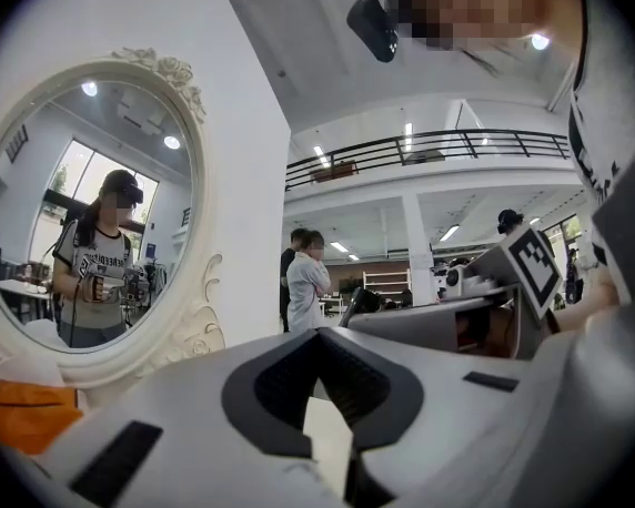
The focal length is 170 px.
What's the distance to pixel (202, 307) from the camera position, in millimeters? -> 314 mm
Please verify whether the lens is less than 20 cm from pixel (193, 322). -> no
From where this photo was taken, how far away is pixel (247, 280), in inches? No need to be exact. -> 19 in
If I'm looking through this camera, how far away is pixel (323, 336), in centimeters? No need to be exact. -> 10 cm
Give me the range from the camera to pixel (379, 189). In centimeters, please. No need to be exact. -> 189 cm
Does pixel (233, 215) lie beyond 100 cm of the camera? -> no
